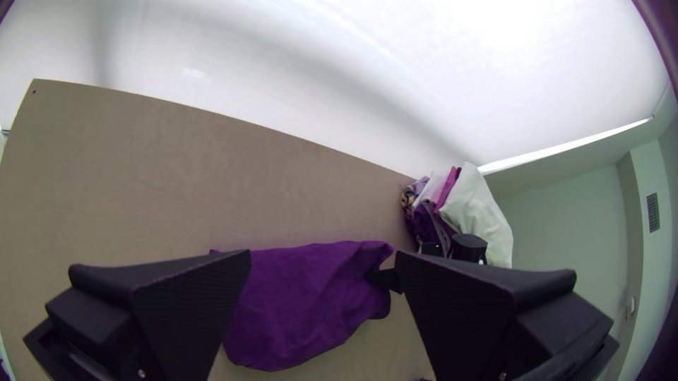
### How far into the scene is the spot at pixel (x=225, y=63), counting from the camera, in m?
0.356 m.

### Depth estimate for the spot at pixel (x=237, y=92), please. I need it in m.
0.406 m.

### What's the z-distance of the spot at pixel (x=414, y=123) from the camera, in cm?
61.5 cm.

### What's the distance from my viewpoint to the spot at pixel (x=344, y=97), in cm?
49.8 cm.

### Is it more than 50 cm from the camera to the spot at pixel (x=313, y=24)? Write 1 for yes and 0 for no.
0

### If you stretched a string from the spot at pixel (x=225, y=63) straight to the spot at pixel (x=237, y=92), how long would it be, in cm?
6.4 cm.

